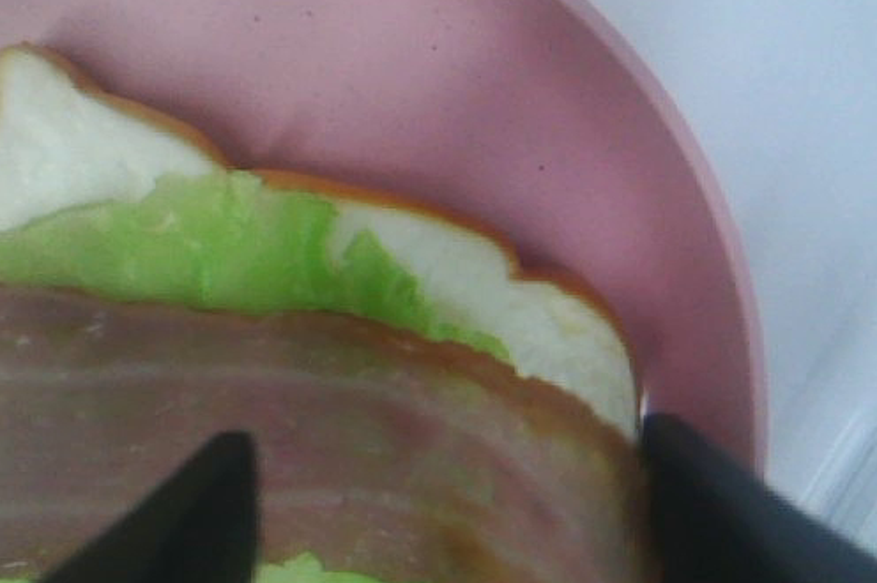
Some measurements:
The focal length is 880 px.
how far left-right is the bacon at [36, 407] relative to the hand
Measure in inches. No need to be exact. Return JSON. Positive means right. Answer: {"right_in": -2}
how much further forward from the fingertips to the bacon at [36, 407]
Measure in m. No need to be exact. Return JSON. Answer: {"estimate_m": 0.01}
